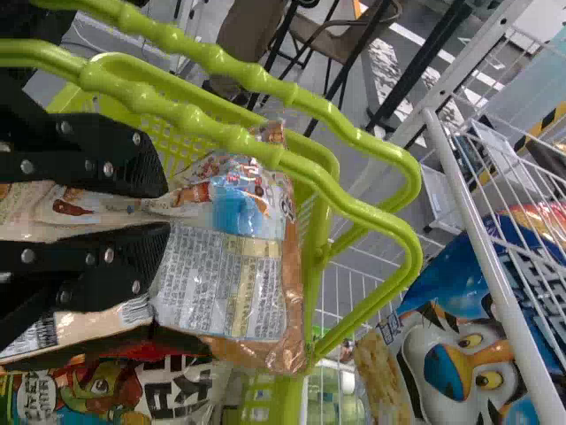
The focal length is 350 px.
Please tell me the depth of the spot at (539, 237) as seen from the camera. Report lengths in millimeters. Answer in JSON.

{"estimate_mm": 358}

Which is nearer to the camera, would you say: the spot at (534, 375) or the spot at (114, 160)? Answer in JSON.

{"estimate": "spot at (114, 160)"}

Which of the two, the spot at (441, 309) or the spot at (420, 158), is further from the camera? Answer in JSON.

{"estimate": "spot at (420, 158)"}

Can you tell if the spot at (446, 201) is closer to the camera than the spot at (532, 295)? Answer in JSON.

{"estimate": false}

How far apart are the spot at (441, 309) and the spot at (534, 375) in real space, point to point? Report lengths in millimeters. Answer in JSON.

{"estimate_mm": 226}

